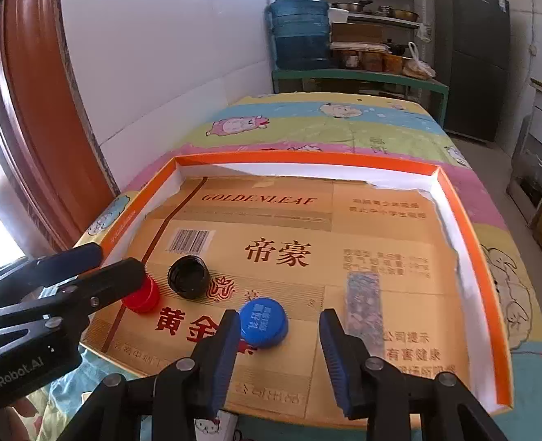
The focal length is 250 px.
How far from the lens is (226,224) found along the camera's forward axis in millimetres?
214

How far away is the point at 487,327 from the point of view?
0.329ft

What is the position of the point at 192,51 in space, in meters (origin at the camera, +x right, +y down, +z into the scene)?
(-0.175, -0.380, 0.447)

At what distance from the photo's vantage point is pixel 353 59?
93.3 cm

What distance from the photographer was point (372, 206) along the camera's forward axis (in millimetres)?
219

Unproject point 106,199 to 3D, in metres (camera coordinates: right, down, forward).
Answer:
(-0.237, -0.037, 0.307)

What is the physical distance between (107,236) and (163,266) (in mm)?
64

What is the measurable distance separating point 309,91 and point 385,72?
2.681 feet

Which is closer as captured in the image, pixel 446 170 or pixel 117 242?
pixel 117 242

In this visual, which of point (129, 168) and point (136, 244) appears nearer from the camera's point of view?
point (136, 244)

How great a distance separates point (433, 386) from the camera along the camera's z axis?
56 mm

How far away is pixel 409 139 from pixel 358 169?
0.612 ft

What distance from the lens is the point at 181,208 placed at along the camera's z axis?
9.64 inches

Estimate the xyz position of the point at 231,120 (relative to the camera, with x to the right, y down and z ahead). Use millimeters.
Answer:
(-80, -205, 478)

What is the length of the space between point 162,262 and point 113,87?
28.9 cm

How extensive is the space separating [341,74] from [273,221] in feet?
3.37

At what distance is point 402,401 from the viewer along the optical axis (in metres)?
0.05

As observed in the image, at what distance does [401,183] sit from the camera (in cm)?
23.3

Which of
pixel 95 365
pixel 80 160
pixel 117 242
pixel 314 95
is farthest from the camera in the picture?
pixel 314 95

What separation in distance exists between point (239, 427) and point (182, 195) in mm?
234

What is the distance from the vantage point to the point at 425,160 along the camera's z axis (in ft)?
0.95

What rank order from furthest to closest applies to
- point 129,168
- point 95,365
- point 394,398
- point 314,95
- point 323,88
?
1. point 323,88
2. point 314,95
3. point 129,168
4. point 95,365
5. point 394,398

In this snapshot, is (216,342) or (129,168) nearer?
(216,342)
